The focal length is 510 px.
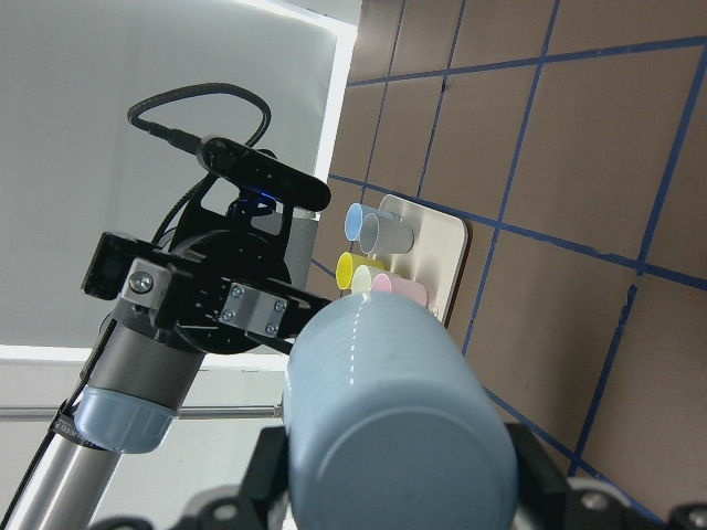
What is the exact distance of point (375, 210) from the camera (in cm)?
100.5

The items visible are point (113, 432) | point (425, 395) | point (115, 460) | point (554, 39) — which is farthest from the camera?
point (554, 39)

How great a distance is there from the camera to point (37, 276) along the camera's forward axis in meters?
1.628

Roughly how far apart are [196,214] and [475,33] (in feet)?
2.450

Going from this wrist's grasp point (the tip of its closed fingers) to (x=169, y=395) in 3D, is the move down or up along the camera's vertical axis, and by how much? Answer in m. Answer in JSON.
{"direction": "down", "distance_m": 0.041}

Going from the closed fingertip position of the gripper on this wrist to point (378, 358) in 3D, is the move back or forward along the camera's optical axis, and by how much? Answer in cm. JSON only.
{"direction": "back", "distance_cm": 2.4}

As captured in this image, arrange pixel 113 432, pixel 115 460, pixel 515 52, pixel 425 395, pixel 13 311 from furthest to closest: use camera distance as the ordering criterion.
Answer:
pixel 13 311, pixel 515 52, pixel 115 460, pixel 113 432, pixel 425 395

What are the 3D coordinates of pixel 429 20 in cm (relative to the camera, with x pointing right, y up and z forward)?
(14.5, 48.5, 101.7)

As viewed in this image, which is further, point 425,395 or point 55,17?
point 55,17

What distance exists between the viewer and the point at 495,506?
123 millimetres

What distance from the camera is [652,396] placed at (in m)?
0.531

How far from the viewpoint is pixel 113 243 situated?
21.0 centimetres

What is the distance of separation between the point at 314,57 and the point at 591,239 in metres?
1.358

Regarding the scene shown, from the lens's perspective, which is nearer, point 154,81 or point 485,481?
point 485,481

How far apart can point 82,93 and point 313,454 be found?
1.686 meters

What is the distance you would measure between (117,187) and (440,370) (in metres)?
1.703

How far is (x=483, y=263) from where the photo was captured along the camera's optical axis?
793 mm

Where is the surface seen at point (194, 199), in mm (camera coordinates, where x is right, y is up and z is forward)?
(-94, 39, 302)

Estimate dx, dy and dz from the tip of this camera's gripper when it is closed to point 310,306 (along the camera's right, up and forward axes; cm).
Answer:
(-3.5, 3.6, 10.7)

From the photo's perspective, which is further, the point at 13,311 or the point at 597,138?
the point at 13,311

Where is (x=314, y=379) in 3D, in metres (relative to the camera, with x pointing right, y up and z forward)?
(-0.012, -0.032, 0.144)

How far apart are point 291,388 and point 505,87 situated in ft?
2.448

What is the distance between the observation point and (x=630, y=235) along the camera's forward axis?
0.576 metres

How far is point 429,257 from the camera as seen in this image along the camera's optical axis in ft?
3.007

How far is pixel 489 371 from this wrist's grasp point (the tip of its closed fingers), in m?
0.626

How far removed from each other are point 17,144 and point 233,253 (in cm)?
155.4

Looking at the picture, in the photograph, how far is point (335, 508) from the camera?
123 millimetres
